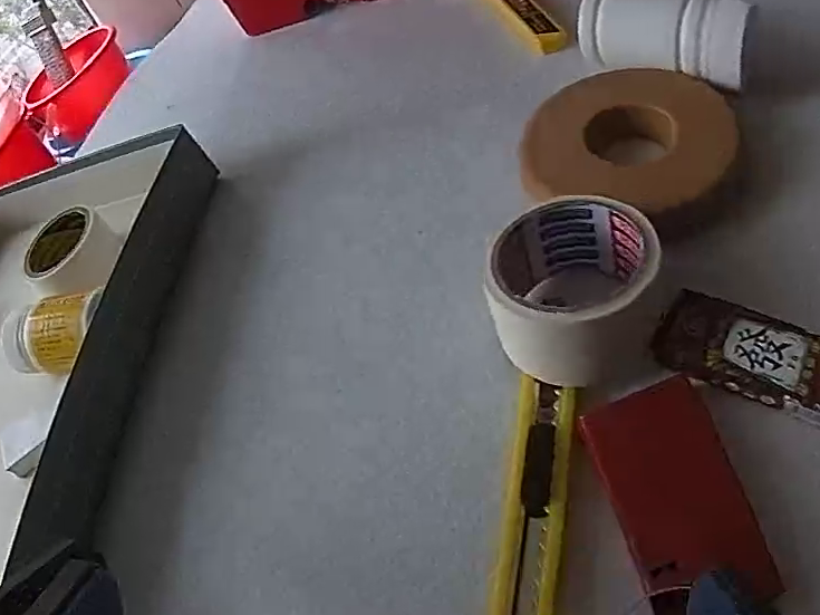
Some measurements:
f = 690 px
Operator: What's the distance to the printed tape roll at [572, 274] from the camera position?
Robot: 218 mm
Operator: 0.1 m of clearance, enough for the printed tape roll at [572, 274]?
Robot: yes
